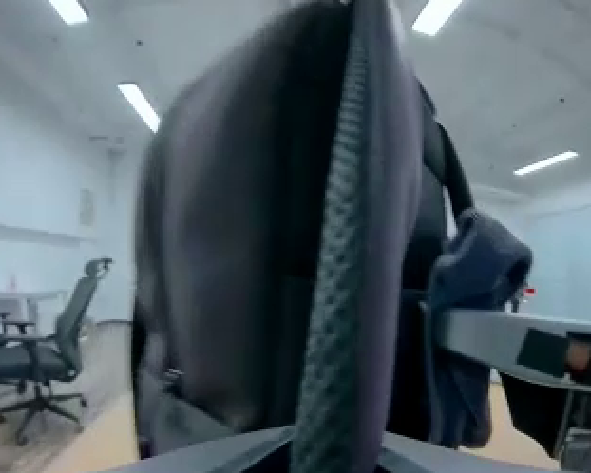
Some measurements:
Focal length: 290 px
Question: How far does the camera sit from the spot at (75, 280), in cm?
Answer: 369.3 cm

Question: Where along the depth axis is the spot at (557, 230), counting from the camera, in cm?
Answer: 433.6 cm

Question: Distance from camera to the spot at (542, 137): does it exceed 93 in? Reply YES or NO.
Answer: YES

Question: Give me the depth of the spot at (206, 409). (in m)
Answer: 0.120 m

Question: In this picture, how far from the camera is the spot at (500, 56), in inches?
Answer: 112.5 in

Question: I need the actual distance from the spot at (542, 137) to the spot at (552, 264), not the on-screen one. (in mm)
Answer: 2406 mm

